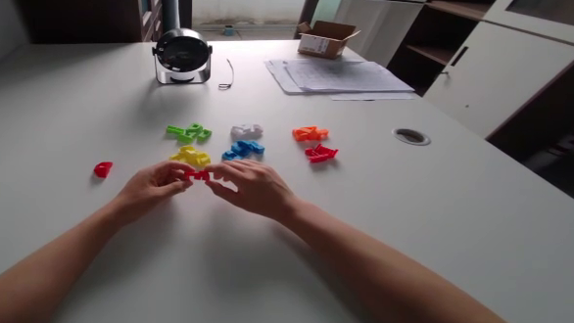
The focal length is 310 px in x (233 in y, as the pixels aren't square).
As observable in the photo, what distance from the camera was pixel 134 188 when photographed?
41.5cm

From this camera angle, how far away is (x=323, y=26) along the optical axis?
1.009m

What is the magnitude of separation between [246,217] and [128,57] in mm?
782

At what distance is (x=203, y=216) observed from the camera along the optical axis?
19.21 inches

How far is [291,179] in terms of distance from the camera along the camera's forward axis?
57.5cm

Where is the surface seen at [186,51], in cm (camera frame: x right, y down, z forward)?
(-22.6, -34.8, 66.6)

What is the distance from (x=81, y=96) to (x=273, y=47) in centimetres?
71.3

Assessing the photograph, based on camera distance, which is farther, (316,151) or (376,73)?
(376,73)

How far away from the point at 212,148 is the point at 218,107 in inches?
7.02

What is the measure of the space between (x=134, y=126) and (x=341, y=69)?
0.659 metres

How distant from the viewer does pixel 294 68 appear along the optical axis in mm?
924

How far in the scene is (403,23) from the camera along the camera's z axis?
1972mm

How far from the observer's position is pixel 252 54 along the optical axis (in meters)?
0.984

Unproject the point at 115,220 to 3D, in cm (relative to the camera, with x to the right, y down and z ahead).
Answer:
(-22.2, 11.0, 39.0)

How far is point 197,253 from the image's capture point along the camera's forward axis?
448mm

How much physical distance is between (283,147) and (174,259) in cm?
33.5

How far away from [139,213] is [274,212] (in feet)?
0.610

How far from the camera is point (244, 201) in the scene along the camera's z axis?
46.3 cm

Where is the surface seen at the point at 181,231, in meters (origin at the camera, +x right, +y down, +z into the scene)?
(-0.152, 0.139, 0.462)
